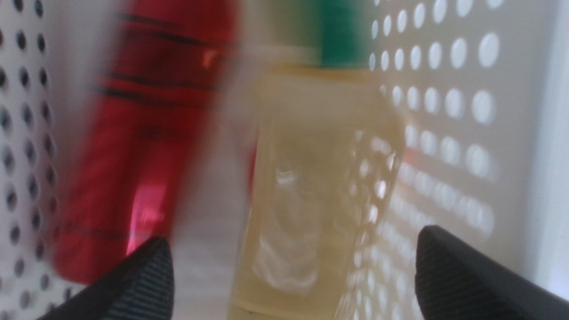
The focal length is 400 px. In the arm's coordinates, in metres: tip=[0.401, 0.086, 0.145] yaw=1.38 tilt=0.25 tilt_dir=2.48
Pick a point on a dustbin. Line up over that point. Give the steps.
Dustbin: at (444, 98)
Spot straight below the gripper: (270, 191)
Error right in the picture ≈ 0.096 m
Error up in the picture ≈ 0.048 m
Picture right, in the arm's axes = (cos(yaw), sin(yaw)) = (cos(1.38), sin(1.38)) = (0.190, 0.982)
Picture up, in the arm's axes = (-sin(yaw), cos(yaw)) = (-0.982, 0.190)
Move = error right · picture right + error up · picture up = 0.096 · (0.190, 0.982) + 0.048 · (-0.982, 0.190) = (-0.029, 0.103) m
Goal = tip + move = (0.401, 0.086) + (-0.029, 0.103) = (0.372, 0.189) m
Length of the move = √((-0.029)² + 0.103²) = 0.107 m
Already lined up (within 0.02 m)? 0.107 ≥ 0.02, so no
